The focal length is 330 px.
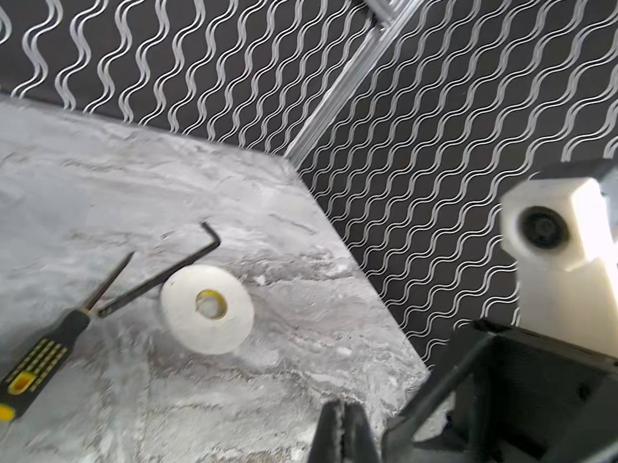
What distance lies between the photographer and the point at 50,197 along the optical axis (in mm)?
415

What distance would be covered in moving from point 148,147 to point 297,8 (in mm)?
354

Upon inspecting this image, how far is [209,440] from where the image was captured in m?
0.344

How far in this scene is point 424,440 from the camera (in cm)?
14.5

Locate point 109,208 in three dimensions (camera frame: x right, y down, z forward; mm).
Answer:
(-250, -28, 454)

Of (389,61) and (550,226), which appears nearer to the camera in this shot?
(550,226)

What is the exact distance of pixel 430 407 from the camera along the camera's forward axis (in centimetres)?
13.3

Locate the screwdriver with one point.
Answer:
[37, 361]

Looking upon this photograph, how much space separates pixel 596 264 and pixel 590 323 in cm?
2.7

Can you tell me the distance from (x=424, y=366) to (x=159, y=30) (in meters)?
0.730

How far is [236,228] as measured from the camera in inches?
22.62

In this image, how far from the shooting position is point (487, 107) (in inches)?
23.49

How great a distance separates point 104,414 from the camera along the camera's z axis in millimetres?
311

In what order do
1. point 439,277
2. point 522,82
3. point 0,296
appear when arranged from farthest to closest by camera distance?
point 439,277, point 522,82, point 0,296

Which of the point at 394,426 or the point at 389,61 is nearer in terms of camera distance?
the point at 394,426

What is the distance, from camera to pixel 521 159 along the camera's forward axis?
55.9cm

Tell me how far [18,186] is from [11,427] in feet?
0.794

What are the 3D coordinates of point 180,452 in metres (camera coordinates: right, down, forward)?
(-0.118, 0.194, 0.324)
